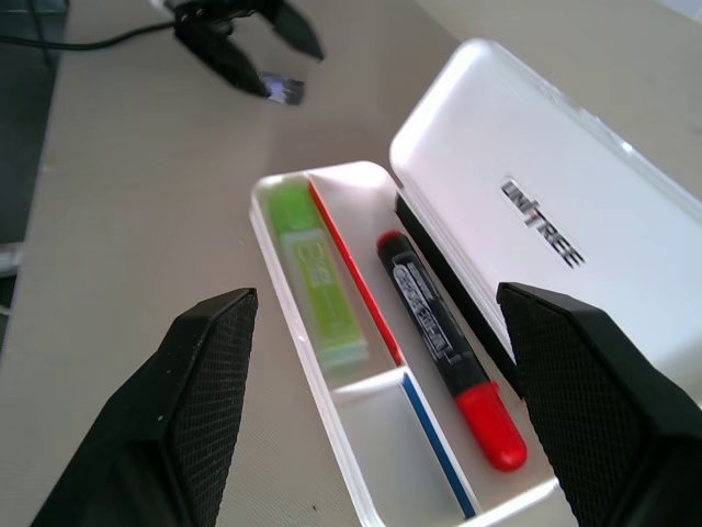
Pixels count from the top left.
How far is it from the stubby lime-green marker seen at (313, 276) over to the spot at pixel (286, 273)?
1.3 cm

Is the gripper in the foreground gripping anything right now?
No, its jaws are open and it doesn't appear to be gripping anything.

need distance the spot at pixel (29, 321) to the flat white hard-plastic pencil case seen at (483, 265)
22.4 cm

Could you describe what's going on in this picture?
An open white plastic case lies on a pale tabletop, with a lime-green item and a black marker with a red cap inside. Two dark, textured gripper jaws are in the foreground, and another dark gripper with a cable is visible near the top.

What is the distance between the camera and the bright red cap seen at (493, 427)?
17.4 cm

Is it the case that the spot at pixel (29, 321) is closer to the camera than the spot at pixel (520, 369)? Answer yes or no.
no

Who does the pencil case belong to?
The photo can't tell

